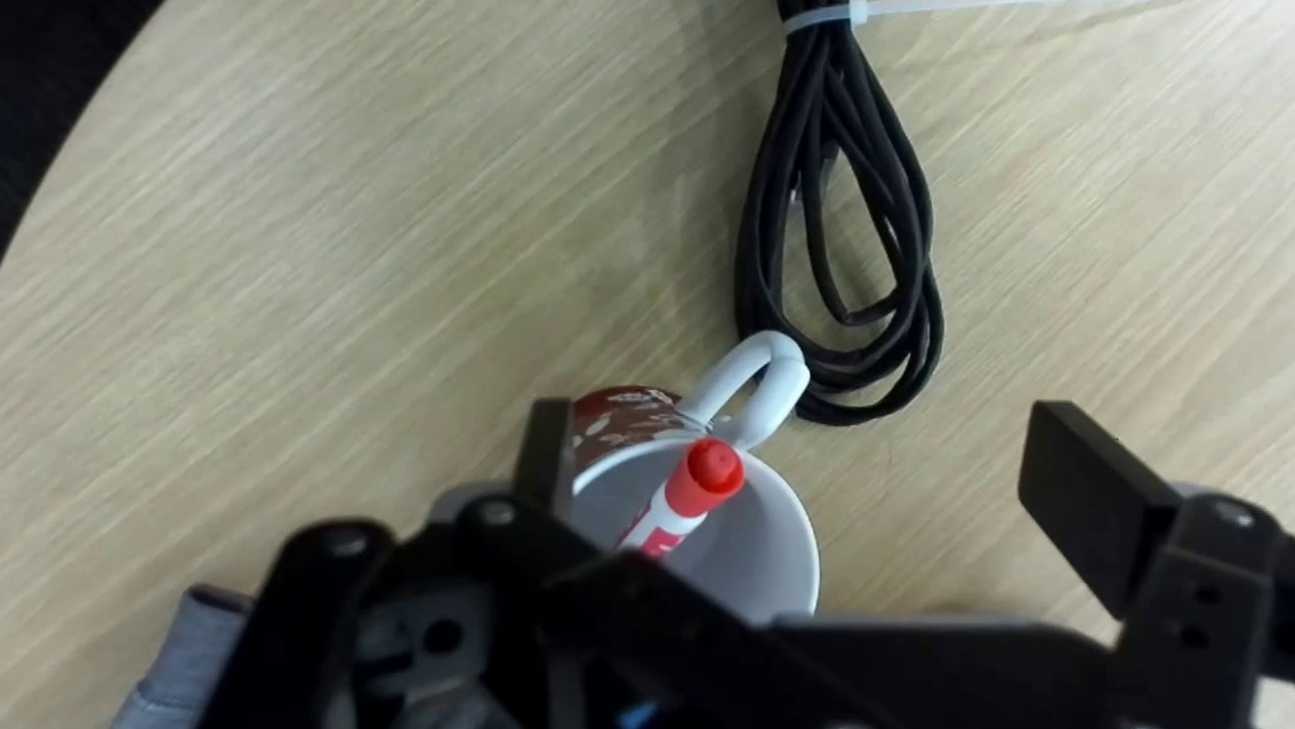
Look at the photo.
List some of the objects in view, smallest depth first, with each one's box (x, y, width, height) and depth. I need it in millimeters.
- red marker: [617, 438, 128, 121]; 238 mm
- white mug: [569, 331, 251, 293]; 299 mm

